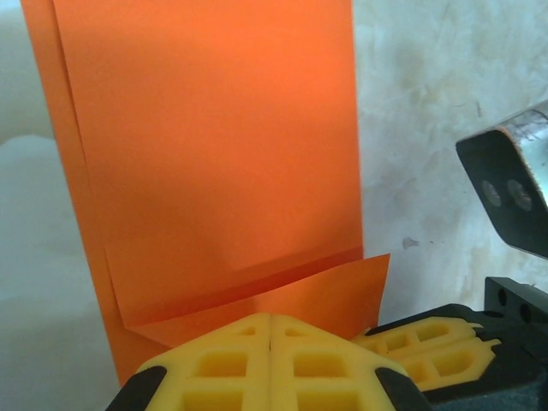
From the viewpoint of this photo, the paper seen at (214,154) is 9.5 cm away.
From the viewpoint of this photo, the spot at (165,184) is 8.8 cm away.
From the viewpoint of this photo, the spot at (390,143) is 14.4 cm away.
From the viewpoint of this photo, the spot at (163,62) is 8.4 cm away.
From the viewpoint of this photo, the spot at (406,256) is 16.1 cm away.
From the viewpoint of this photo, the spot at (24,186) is 6.9 cm away.
